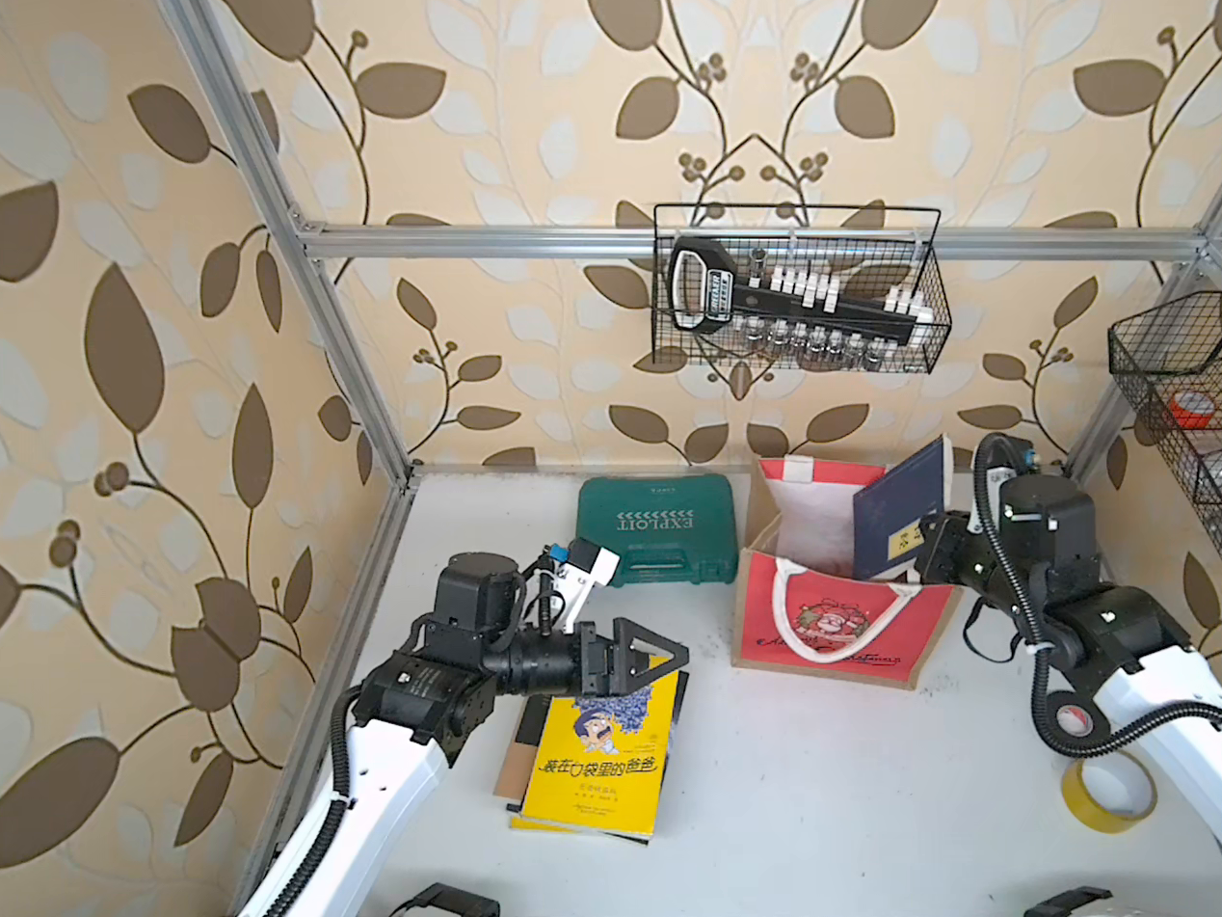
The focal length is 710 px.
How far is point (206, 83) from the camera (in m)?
0.780
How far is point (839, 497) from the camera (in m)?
0.926
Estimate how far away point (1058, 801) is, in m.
0.867
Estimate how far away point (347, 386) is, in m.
1.093
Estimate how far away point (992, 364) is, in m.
1.090
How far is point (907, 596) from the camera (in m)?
0.787
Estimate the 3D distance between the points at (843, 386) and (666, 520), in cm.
35.4
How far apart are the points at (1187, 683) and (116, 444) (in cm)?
93.2
